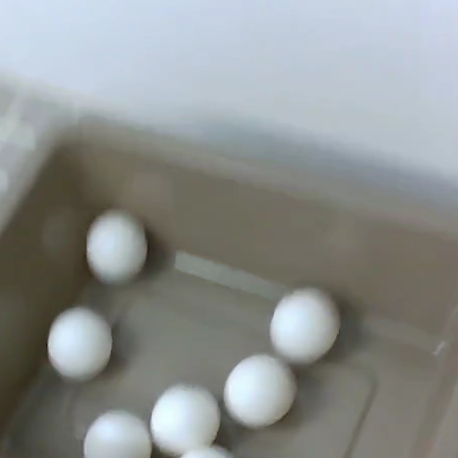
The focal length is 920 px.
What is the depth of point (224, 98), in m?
0.60
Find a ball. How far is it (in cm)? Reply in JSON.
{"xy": [78, 345], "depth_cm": 58.0}
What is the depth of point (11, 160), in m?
0.72
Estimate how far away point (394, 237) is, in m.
0.51
